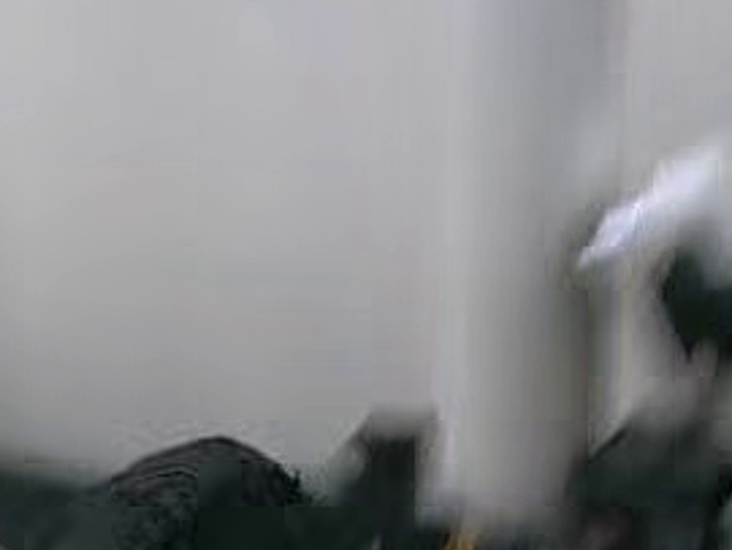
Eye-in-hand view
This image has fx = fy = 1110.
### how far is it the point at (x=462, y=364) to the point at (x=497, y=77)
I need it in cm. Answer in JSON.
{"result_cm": 6.2}

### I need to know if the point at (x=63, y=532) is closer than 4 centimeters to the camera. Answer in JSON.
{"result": false}

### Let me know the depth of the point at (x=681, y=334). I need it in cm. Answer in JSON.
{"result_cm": 21.8}

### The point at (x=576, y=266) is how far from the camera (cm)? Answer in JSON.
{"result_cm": 23.6}

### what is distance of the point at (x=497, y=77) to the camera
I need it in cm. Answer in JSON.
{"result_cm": 23.4}

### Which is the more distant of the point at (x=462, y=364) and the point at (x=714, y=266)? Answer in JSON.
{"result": "point at (x=462, y=364)"}

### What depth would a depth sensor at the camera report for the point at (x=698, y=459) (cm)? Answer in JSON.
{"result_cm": 21.9}

